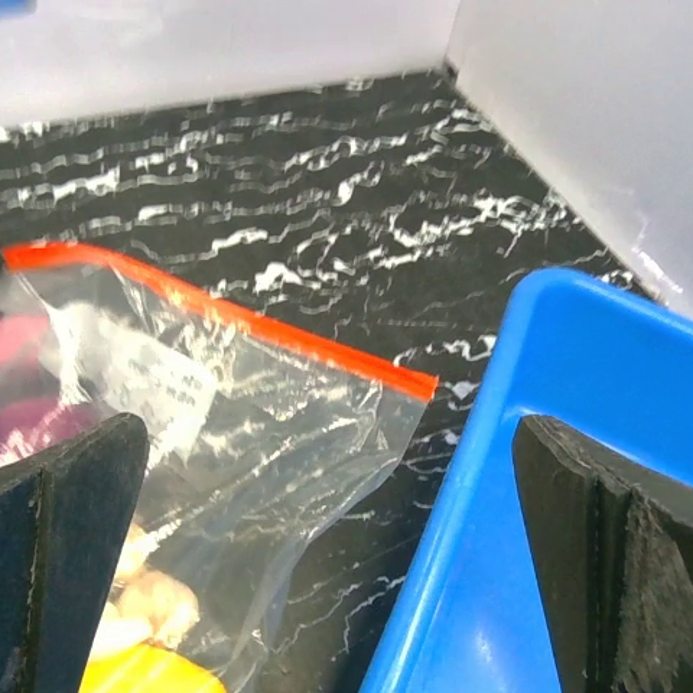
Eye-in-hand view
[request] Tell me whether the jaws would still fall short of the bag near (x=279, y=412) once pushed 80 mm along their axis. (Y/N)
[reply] Y
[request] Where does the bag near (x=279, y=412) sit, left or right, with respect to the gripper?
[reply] left
